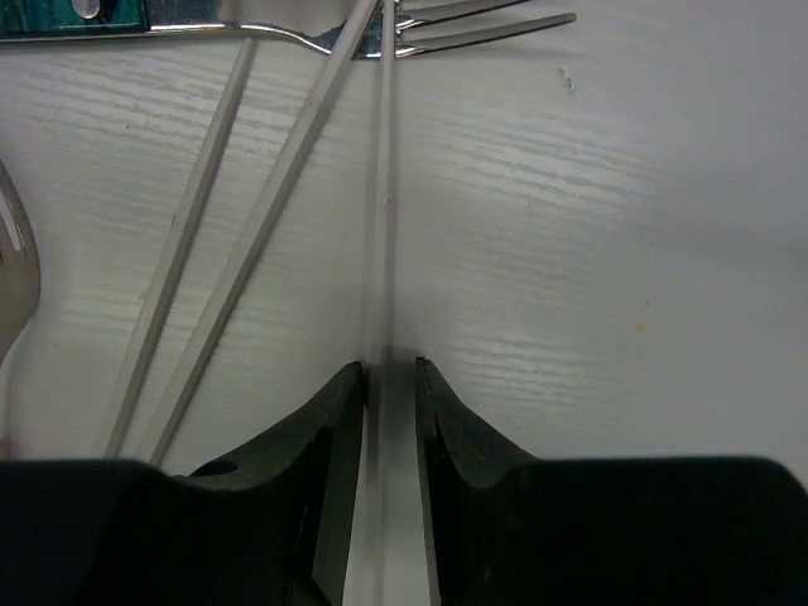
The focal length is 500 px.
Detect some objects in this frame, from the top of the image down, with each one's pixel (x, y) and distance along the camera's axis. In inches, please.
silver metal fork: [19, 258], 5.2 in
white chopstick: [144, 338], 5.6 in
white chopstick: [163, 426], 5.9 in
white chopstick: [365, 563], 6.6 in

